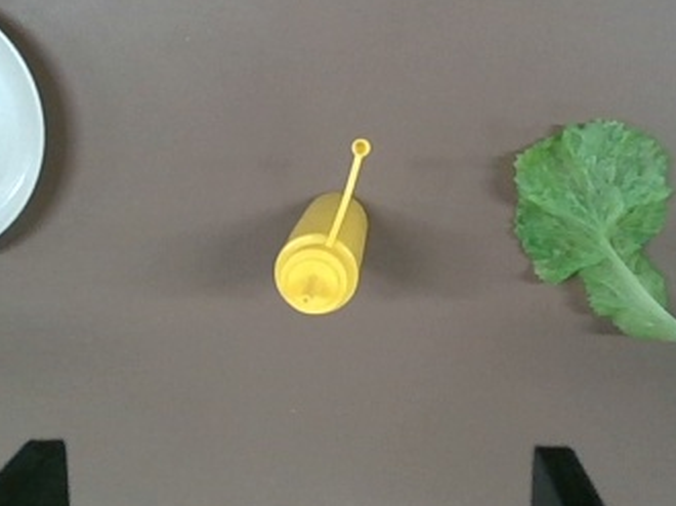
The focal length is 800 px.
[request] If you extend the line from the green lettuce leaf seen at x=593, y=220 through the yellow squeeze bottle seen at x=320, y=263 beyond the yellow squeeze bottle seen at x=320, y=263, does it keep heading left or right horizontally?
[reply] Left
[request] If this camera image were flipped horizontally twice, which side of the yellow squeeze bottle seen at x=320, y=263 would the green lettuce leaf seen at x=593, y=220 be on: right or left?
[reply] Right
